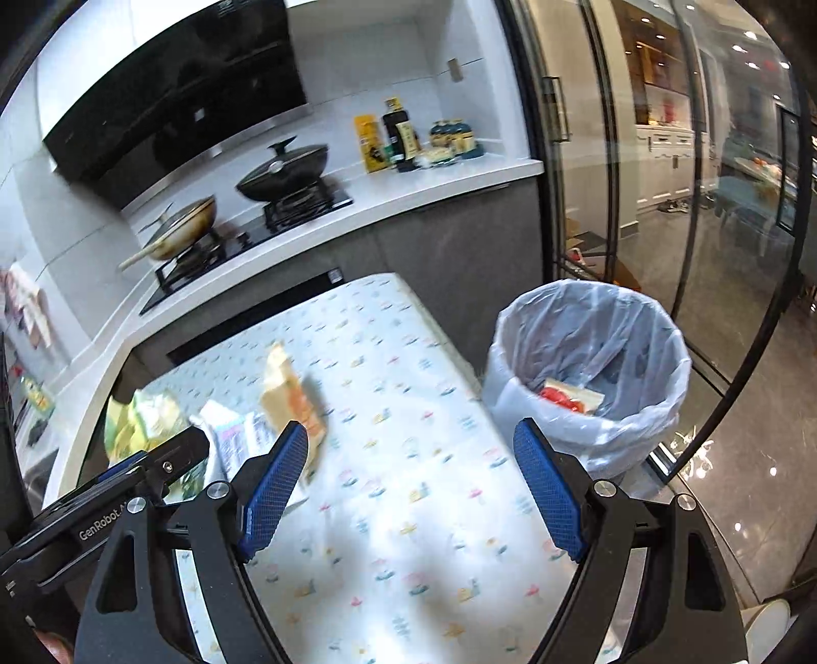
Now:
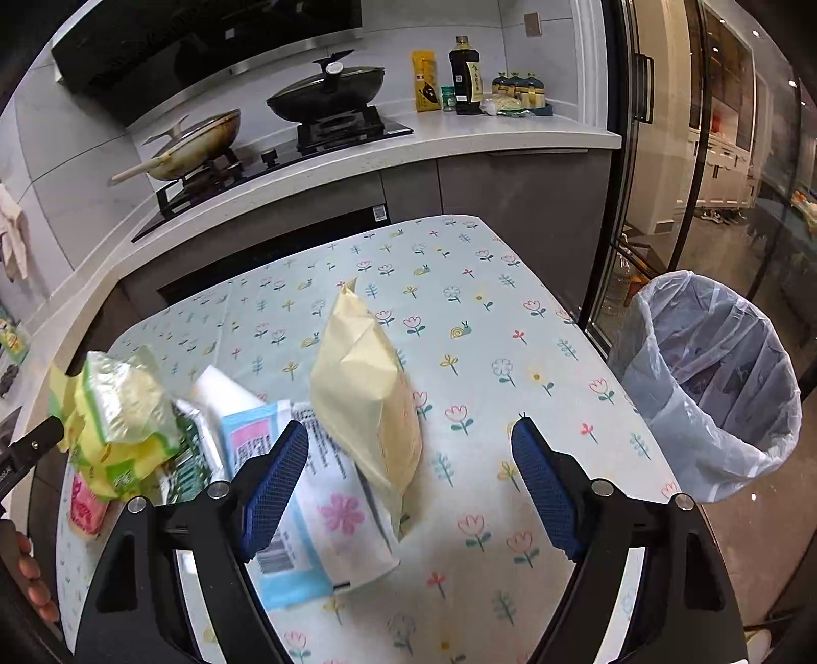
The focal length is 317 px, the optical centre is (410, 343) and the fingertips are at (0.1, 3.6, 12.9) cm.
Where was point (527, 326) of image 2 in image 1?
[403, 353]
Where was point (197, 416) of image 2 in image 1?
[204, 428]
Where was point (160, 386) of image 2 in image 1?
[179, 408]
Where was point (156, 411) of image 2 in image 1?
[178, 420]
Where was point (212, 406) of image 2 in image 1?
[212, 427]
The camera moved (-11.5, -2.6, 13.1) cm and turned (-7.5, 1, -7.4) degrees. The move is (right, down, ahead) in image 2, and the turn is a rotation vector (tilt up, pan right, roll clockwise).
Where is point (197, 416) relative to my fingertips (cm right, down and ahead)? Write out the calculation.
Match in image 1: (204, 428)
Lens distortion: too large to triangulate
Depth: about 17.3 cm
Right of the camera: about -14.2 cm
Down from the camera: about 4.8 cm
Offset = (right, down, depth) - fingertips = (-14.2, 4.8, 17.3) - (0.1, 3.6, 12.9) = (-14.3, 1.2, 4.4) cm
Between the fingers? no
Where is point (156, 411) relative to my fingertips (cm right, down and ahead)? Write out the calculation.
Match in image 1: (178, 420)
Lens distortion: noticeable, but triangulation still works here
With the camera's turn undone = (178, 420) rotated by (7.5, -1, 7.4) degrees = (168, 348)
Parallax in y = 348 - 411 = -63 px
Pixels from centre = 348 - 343 = 5 px
Depth = (focal length * move down - pixels from centre * move ahead) / parallax = (317 * (-2.6) - 5 * 13.1) / (-63) = (-824.2 - 65.5) / (-63) = -889.7 / (-63) = 14.1 cm
Right of the camera: about -15.2 cm
Down from the camera: about 4.1 cm
Offset = (right, down, depth) - fingertips = (-15.2, 4.1, 14.1) - (0.1, 3.6, 12.9) = (-15.3, 0.5, 1.2) cm
Between the fingers? no
